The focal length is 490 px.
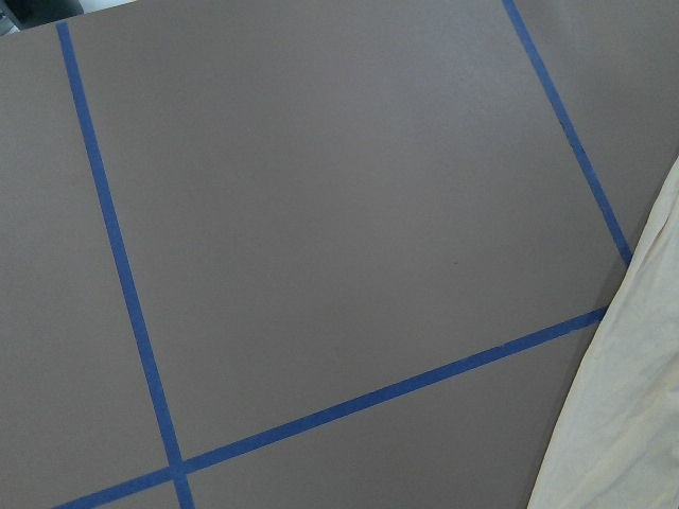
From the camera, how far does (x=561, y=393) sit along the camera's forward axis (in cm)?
39.3

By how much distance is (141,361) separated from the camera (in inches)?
15.04

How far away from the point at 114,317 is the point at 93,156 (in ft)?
0.454

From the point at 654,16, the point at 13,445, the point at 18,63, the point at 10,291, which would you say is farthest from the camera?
the point at 654,16

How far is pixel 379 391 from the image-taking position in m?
0.386

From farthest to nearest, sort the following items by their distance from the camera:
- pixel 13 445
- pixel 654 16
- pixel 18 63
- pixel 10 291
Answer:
pixel 654 16 → pixel 18 63 → pixel 10 291 → pixel 13 445

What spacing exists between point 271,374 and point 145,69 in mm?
287

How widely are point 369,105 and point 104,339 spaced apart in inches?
11.56

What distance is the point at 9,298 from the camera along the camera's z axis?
0.387 meters

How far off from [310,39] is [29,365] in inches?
14.11

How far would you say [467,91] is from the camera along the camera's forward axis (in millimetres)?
445

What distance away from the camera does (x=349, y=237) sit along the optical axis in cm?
41.1

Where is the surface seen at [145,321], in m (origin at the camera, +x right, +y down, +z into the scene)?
(-0.153, 0.051, 0.389)

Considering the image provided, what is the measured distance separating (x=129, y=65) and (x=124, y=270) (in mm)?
185

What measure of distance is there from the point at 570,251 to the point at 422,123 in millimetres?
168

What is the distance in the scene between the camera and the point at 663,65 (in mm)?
462

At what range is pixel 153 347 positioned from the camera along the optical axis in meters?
0.385

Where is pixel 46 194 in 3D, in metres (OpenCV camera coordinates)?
(-0.242, -0.052, 0.406)

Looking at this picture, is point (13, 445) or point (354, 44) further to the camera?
point (354, 44)

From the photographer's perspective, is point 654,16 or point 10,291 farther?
point 654,16

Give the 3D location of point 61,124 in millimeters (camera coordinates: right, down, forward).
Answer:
(-238, -113, 420)

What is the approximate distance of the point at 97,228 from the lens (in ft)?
1.320

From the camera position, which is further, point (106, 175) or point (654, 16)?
point (654, 16)
